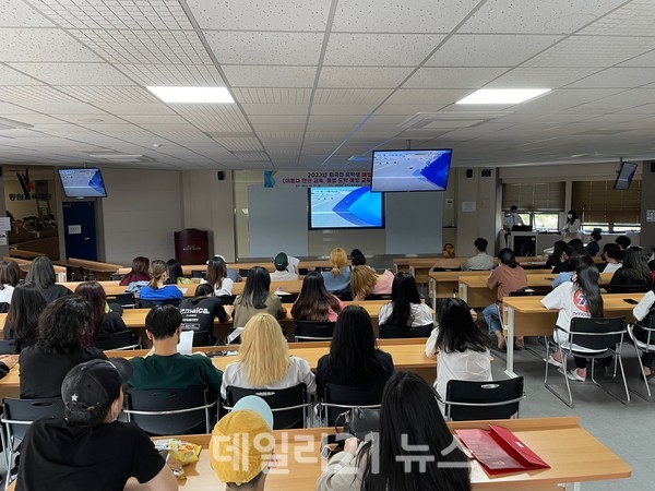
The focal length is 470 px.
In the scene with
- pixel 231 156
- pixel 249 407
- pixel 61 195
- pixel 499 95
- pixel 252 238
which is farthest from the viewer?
pixel 252 238

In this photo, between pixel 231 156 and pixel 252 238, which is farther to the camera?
pixel 252 238

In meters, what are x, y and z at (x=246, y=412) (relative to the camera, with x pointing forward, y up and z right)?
(1.49, -0.52, -0.25)

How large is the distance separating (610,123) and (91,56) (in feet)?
16.8

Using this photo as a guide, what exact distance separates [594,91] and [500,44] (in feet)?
5.16

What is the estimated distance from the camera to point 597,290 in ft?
15.0

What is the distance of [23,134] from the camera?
5.32 meters

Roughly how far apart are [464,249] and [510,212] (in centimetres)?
174

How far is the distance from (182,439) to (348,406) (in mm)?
959

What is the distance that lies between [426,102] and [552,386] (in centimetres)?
312

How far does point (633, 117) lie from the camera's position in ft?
15.6

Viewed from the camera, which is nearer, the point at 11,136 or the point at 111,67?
the point at 111,67

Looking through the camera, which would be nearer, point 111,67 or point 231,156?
point 111,67

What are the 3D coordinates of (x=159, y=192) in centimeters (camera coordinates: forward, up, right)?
(1220, 136, -431)

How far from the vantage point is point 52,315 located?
274cm

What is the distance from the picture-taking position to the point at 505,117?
4684mm

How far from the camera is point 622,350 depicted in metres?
5.86

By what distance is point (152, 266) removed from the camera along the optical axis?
520cm

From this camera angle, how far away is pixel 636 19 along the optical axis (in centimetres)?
201

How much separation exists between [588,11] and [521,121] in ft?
10.6

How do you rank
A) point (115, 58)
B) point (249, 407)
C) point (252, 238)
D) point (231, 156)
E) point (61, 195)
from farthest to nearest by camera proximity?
point (252, 238)
point (61, 195)
point (231, 156)
point (115, 58)
point (249, 407)

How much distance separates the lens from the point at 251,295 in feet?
14.3

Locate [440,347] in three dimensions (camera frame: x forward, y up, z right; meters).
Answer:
(3.12, -0.67, 0.74)
